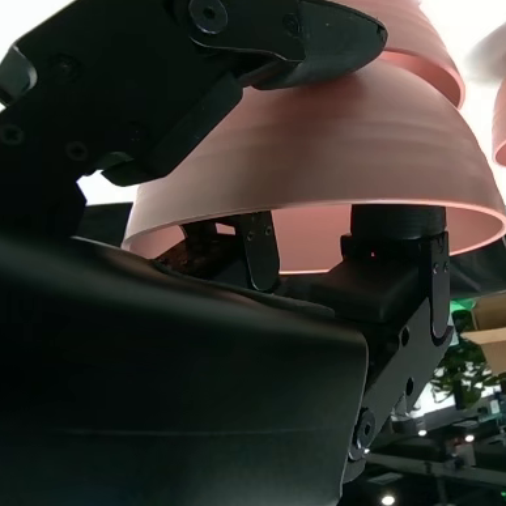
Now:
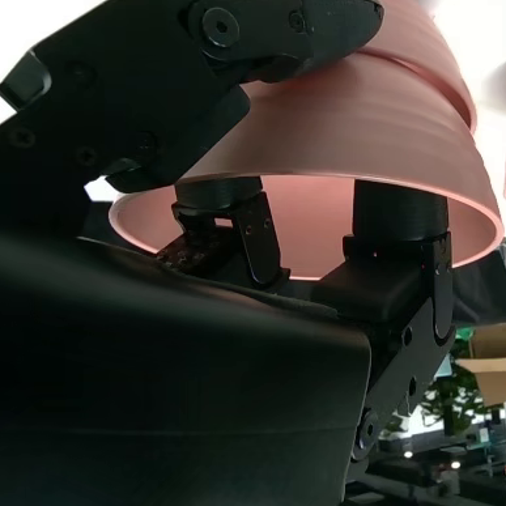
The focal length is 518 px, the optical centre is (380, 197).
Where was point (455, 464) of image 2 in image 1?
[469, 438]
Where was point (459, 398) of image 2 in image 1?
[467, 372]
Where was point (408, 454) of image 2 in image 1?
[422, 432]
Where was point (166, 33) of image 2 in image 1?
on the gripper
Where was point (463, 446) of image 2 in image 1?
[475, 419]
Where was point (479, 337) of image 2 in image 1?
[481, 308]
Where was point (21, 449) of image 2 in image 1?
on the gripper
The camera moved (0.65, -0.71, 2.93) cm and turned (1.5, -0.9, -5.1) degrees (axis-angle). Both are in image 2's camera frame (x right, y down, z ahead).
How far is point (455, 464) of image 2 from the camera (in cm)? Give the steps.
Same point in image 1: (469, 438)
Lens distortion: small
Corrected for the turn = (469, 438) rotated by (-1.5, 0.9, 5.1) degrees = (456, 463)
Parallax in x = 456 − 455 = 1 px, too small to triangulate
Estimated depth ≈ 424.8 cm
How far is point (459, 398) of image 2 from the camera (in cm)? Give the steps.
Same point in image 1: (467, 372)
Lens distortion: small
Corrected for the turn = (467, 372) rotated by (-1.5, 0.9, 5.1) degrees = (460, 395)
Parallax in y = 395 − 398 = -3 px, too small to triangulate
Estimated depth ≈ 336.7 cm
